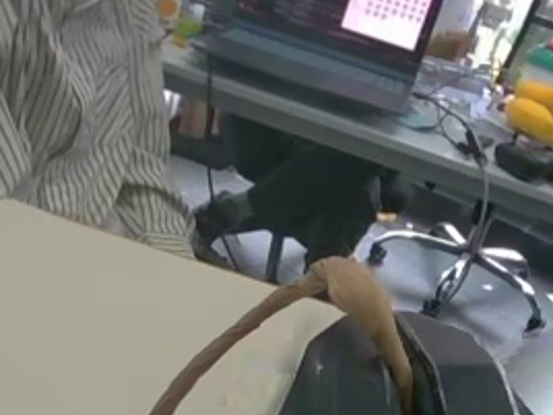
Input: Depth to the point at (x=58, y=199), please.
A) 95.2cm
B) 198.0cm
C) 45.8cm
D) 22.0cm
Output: A
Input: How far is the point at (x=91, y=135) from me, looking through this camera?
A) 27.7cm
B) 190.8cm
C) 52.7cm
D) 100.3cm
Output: D
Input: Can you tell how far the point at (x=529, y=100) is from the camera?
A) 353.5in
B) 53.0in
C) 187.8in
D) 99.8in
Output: B
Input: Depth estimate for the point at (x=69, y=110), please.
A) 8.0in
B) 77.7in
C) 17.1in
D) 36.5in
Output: D
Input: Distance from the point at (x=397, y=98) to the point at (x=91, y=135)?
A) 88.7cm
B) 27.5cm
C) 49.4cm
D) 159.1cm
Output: C
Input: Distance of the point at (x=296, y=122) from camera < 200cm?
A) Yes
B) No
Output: A
